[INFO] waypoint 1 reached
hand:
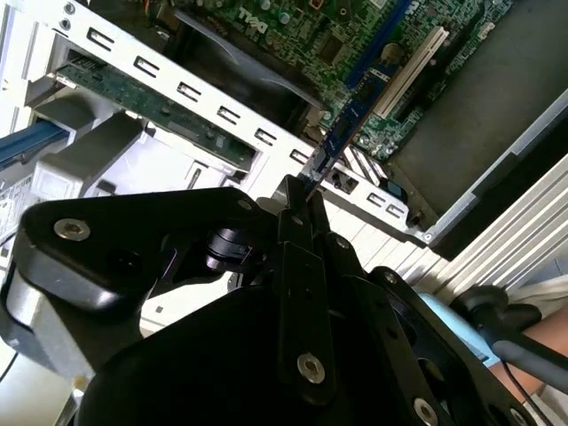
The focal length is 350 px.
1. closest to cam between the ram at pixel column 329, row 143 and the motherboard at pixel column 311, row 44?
The ram.
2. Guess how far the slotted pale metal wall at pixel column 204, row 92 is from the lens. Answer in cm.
17 centimeters.
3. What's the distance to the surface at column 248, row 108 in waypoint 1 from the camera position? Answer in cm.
18 centimeters.
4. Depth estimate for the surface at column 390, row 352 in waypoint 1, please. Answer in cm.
7 centimeters.
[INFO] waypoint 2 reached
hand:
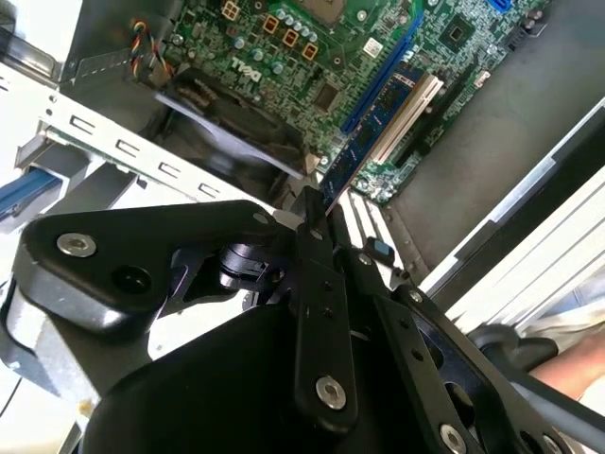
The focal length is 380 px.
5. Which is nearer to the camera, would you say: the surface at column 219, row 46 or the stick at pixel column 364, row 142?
The stick at pixel column 364, row 142.
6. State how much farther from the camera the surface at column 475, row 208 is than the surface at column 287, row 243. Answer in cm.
15 centimeters.
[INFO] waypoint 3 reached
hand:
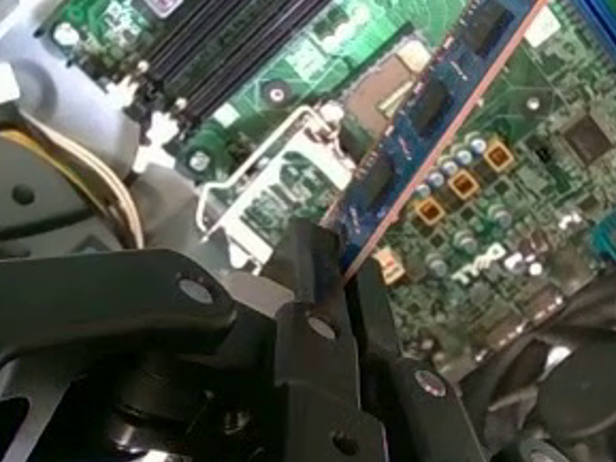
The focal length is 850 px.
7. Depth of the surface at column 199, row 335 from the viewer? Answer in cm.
10 centimeters.
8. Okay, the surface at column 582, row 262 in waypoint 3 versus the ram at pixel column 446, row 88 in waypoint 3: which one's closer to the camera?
The ram at pixel column 446, row 88 in waypoint 3.
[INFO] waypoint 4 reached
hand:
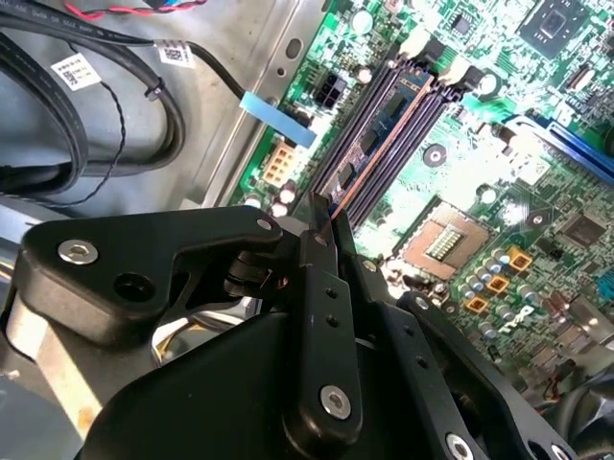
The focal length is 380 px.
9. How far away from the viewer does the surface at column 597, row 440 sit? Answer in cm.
19 centimeters.
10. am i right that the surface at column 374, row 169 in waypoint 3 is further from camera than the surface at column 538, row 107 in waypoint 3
No.
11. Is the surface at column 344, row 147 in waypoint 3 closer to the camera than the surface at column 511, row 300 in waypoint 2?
Yes.
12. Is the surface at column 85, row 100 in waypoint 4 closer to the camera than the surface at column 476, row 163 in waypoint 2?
Yes.
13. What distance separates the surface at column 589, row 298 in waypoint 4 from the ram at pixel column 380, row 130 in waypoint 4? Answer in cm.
18 centimeters.
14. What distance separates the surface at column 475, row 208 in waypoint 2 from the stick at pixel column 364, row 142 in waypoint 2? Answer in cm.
16 centimeters.
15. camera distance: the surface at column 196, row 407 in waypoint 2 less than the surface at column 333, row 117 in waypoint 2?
Yes.
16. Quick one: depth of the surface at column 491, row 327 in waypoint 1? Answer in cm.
46 centimeters.
